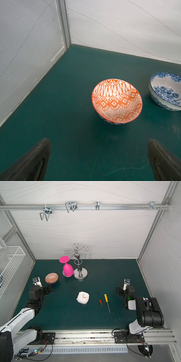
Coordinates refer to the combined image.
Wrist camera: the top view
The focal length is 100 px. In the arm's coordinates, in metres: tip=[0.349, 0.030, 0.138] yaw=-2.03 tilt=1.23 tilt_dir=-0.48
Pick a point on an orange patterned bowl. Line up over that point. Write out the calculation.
Orange patterned bowl: pixel (116, 101)
Spot straight below the gripper: (95, 168)
Error right in the picture ≈ 0.052 m
Error up in the picture ≈ 0.129 m
Picture right, in the arm's axes = (cos(yaw), sin(yaw)) = (cos(-2.03), sin(-2.03)) = (-0.443, -0.896)
Picture up, in the arm's axes = (-sin(yaw), cos(yaw)) = (0.896, -0.443)
Move = error right × picture right + error up × picture up = 0.052 × (-0.443, -0.896) + 0.129 × (0.896, -0.443) = (0.093, -0.104) m
New position = tip + move = (0.349, 0.030) + (0.093, -0.104) = (0.442, -0.074) m
Distance to move = √(0.093² + (-0.104)²) = 0.140 m
Lined up already (within 0.02 m)? 0.140 ≥ 0.02, so no
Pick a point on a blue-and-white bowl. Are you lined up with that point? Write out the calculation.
Blue-and-white bowl: pixel (173, 91)
Spot straight below the gripper: (95, 168)
Error right in the picture ≈ 0.219 m
Error up in the picture ≈ 0.165 m
Picture right, in the arm's axes = (cos(yaw), sin(yaw)) = (cos(-2.03), sin(-2.03)) = (-0.443, -0.896)
Picture up, in the arm's axes = (-sin(yaw), cos(yaw)) = (0.896, -0.443)
Move = error right × picture right + error up × picture up = 0.219 × (-0.443, -0.896) + 0.165 × (0.896, -0.443) = (0.051, -0.269) m
New position = tip + move = (0.349, 0.030) + (0.051, -0.269) = (0.400, -0.239) m
Distance to move = √(0.051² + (-0.269)²) = 0.274 m
Lined up (within 0.02 m)? 0.274 ≥ 0.02, so no
